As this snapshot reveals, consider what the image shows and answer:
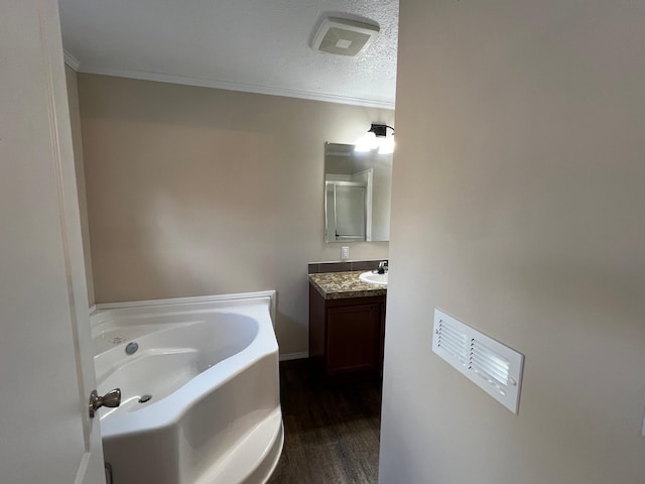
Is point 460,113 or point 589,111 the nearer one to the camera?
point 589,111

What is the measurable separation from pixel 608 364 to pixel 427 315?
1.64 ft

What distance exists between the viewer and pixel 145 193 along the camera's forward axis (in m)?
2.22

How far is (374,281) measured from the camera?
2.48 m

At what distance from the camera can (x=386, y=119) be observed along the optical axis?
108 inches

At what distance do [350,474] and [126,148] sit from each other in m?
2.65

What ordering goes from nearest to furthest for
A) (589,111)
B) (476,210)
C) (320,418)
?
1. (589,111)
2. (476,210)
3. (320,418)

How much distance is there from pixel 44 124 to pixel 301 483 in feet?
6.19

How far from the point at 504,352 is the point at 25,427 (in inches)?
36.0

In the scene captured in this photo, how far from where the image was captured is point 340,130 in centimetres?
261

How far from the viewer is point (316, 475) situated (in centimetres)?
160

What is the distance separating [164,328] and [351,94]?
98.1 inches

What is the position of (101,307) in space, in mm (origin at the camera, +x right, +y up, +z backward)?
(-1730, -508, -2230)

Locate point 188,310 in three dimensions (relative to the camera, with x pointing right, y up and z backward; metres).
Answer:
(-1.11, -0.57, -2.38)

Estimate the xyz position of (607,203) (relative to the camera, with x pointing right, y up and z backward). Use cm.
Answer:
(48, 7, -48)

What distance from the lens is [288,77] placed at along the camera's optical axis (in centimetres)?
217

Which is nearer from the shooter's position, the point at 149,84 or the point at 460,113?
the point at 460,113

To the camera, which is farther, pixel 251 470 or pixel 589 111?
pixel 251 470

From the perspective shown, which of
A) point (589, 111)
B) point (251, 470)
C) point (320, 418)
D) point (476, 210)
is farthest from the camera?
point (320, 418)

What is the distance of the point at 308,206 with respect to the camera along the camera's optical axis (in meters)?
2.61

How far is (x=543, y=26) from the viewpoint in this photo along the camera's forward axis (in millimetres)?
575

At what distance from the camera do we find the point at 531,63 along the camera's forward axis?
1.98 feet

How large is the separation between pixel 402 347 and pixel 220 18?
1.83 metres
